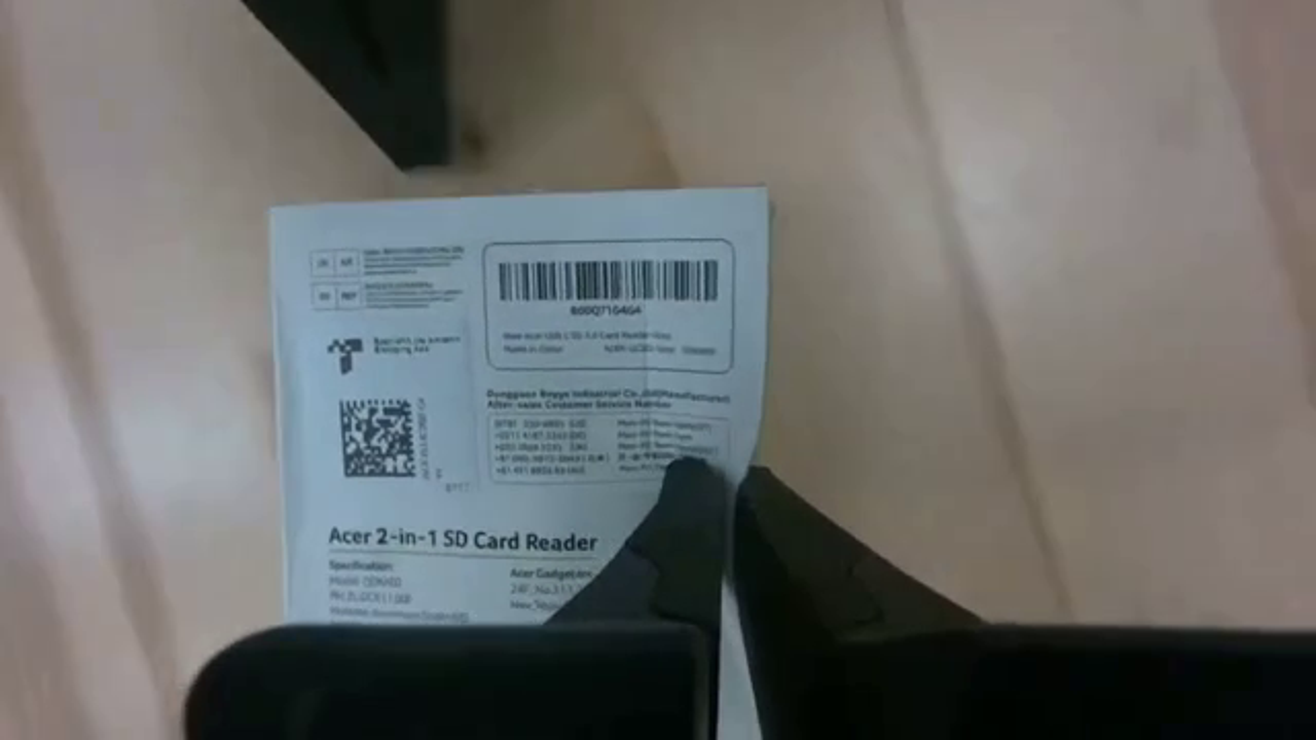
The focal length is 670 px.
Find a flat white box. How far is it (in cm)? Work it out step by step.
Pixel: (515, 391)
Opposite edges: (278, 417), (761, 401)
Apparent size = √((761 − 278)² + (417 − 401)²) = 483 px
True size ≈ 8.2 cm
Depth = focal length × true size ÷ apparent size = 670 × 8.2 ÷ 483 = 11.4 cm
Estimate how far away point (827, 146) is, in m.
0.099
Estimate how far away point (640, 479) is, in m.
0.107
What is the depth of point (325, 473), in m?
0.114
